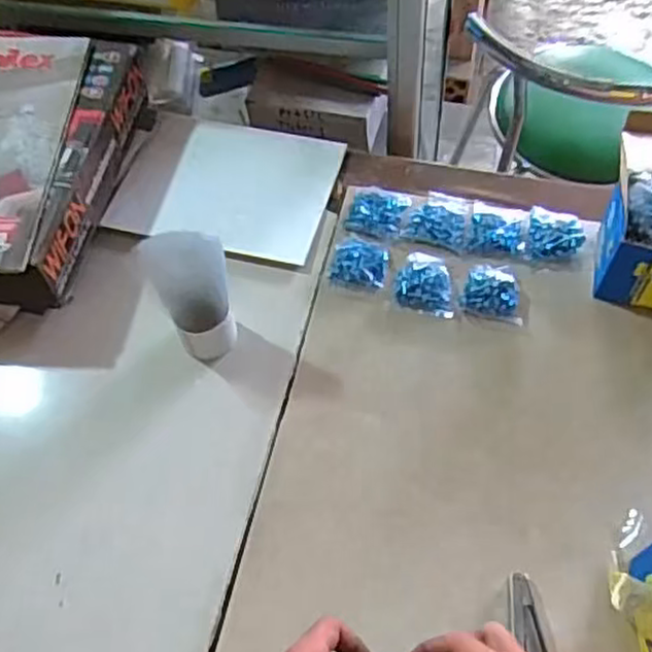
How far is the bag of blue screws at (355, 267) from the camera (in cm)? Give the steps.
Edge pixels: (330, 264), (389, 264)
True size ≈ 6.6 cm
Size in pixels = 389 − 330 = 59 px
Focal length ≈ 730 px
Depth = focal length × true size ÷ size in pixels = 730 × 6.6 ÷ 59 = 81.7 cm
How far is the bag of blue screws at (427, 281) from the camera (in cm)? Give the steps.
Edge pixels: (424, 253), (424, 312)
True size ≈ 6.4 cm
Size in pixels = 312 − 253 = 59 px
Depth = focal length × true size ÷ size in pixels = 730 × 6.4 ÷ 59 = 79.2 cm
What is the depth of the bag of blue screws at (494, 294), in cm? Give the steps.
Edge pixels: (460, 296), (521, 296)
True size ≈ 6.6 cm
Size in pixels = 521 − 460 = 61 px
Depth = focal length × true size ÷ size in pixels = 730 × 6.6 ÷ 61 = 79.0 cm
